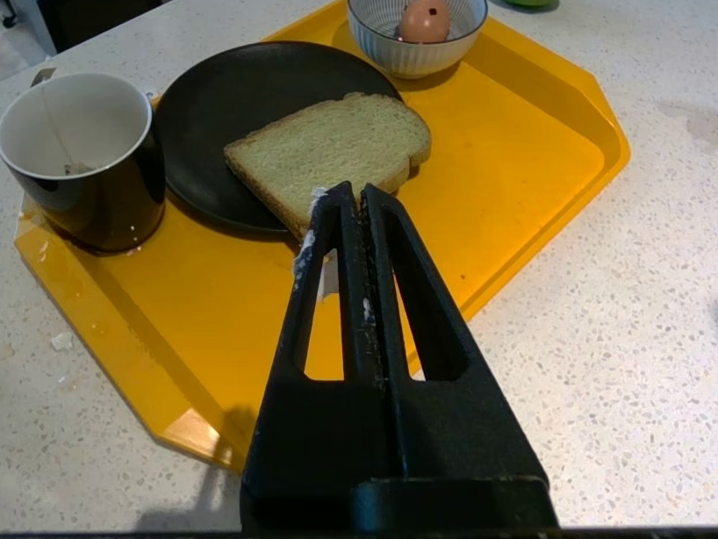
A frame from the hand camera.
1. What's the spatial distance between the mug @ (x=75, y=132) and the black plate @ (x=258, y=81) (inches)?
6.6 inches.
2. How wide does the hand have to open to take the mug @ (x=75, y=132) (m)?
0.119 meters.
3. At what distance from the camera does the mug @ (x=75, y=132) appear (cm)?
38.1 centimeters.
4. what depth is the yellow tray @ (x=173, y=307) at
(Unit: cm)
37.7 centimeters.
